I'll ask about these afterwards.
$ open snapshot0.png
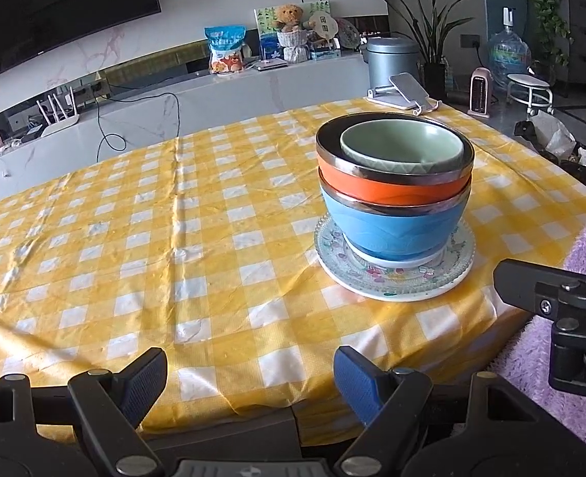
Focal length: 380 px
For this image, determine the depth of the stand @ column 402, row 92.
About 0.657 metres.
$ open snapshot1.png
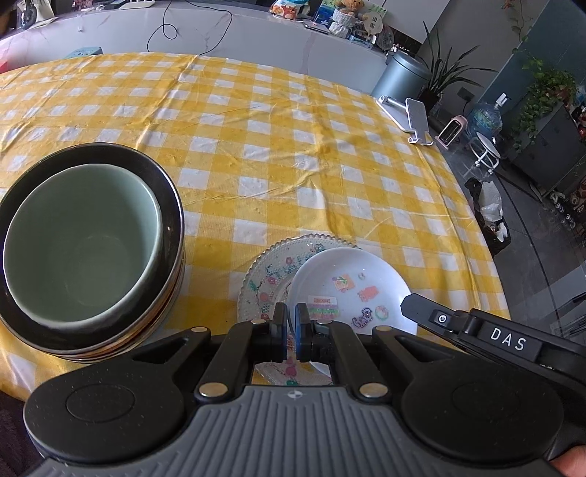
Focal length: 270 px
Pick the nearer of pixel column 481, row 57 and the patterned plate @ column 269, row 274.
The patterned plate @ column 269, row 274.
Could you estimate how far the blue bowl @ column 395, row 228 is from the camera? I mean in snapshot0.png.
About 0.269 metres.
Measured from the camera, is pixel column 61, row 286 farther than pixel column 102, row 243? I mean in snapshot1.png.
No.
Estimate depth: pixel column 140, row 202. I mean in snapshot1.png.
About 0.137 metres.
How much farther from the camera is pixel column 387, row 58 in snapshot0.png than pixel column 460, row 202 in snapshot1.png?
1.115 metres.
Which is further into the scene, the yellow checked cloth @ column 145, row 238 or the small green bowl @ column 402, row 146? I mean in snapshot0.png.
The yellow checked cloth.
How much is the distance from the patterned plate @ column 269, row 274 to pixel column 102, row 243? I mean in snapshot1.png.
About 0.130 metres.
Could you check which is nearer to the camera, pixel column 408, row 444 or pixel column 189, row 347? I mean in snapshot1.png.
Pixel column 408, row 444.
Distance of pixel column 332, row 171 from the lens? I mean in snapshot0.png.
About 0.273 metres.
